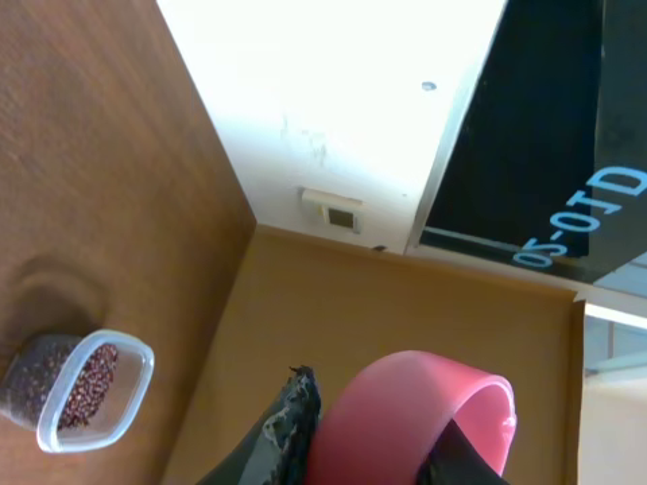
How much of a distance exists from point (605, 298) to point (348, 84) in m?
0.849

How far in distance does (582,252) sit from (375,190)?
1.596 feet

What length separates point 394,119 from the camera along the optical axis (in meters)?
0.604

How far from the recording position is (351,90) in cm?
57.9

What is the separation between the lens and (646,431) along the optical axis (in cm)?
136.4

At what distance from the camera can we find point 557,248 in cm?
89.7

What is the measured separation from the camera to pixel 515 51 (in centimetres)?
50.4

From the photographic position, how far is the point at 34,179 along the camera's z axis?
0.427 meters

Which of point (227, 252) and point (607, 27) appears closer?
point (607, 27)

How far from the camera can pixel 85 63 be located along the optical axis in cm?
45.1

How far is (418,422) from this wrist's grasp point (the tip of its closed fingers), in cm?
2.5

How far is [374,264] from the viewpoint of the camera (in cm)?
102.7

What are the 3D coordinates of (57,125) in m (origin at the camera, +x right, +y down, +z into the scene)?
(-0.250, -0.110, 0.437)

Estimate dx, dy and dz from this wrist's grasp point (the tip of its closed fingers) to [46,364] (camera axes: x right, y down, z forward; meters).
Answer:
(-0.272, 0.083, 0.349)

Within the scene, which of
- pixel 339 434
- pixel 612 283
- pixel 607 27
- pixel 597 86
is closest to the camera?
pixel 339 434

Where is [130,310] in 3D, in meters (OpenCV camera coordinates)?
(-0.267, 0.095, 0.637)

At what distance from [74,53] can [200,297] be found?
509 millimetres

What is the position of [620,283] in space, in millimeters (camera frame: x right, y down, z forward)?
(732, 101, 1005)

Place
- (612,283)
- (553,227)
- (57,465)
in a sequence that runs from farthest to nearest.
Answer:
(612,283) → (553,227) → (57,465)

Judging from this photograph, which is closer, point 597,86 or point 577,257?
point 597,86

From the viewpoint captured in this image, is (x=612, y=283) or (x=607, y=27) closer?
(x=607, y=27)

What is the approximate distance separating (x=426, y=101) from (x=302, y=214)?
0.470 m

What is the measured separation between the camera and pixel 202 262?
2.743ft

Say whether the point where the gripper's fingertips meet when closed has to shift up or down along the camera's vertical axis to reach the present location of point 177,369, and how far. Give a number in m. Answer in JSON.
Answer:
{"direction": "down", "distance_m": 0.201}

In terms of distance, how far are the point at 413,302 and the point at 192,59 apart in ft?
2.160

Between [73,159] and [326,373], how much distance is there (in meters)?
0.645

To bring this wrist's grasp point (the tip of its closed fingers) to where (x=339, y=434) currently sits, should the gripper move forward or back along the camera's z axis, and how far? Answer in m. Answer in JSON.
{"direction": "back", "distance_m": 0.018}
